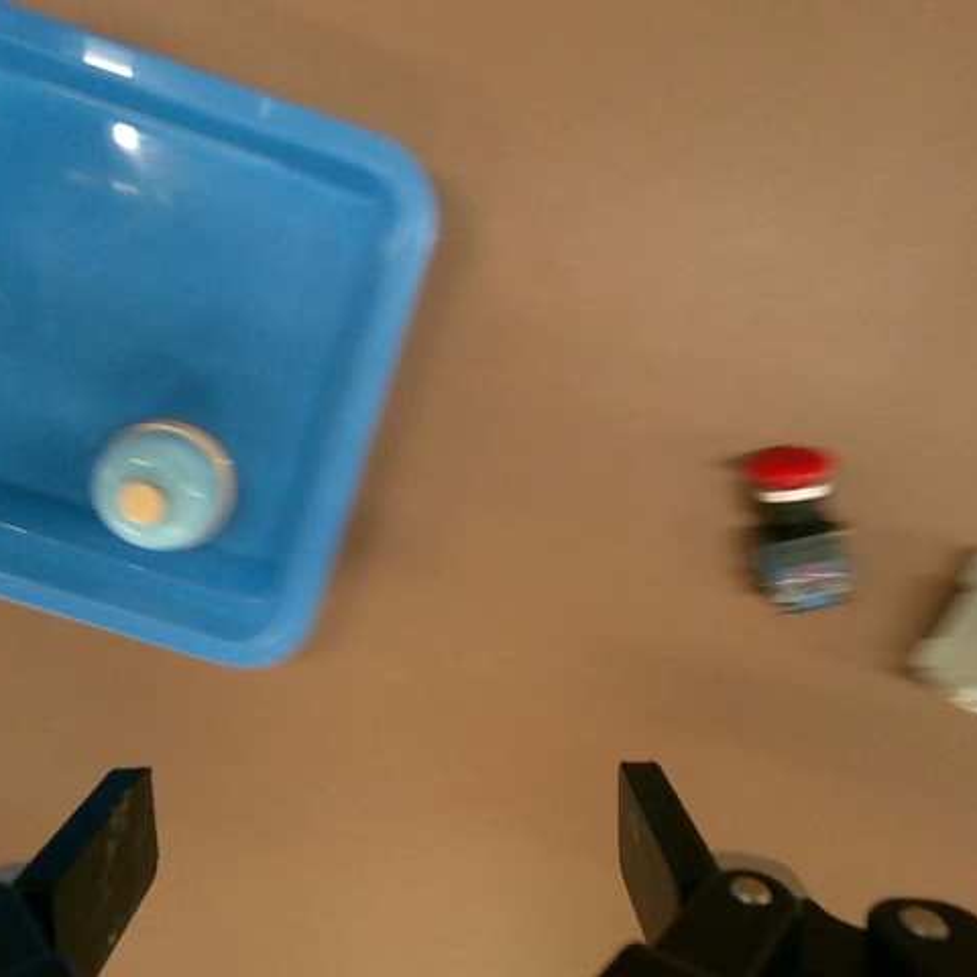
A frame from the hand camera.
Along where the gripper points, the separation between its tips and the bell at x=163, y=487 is two hundred seven millimetres.
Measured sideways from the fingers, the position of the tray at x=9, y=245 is one hundred ninety-four millimetres to the left.
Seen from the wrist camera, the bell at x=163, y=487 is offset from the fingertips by one hundred fourteen millimetres to the left.
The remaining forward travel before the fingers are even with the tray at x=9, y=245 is two hundred thirty-four millimetres.
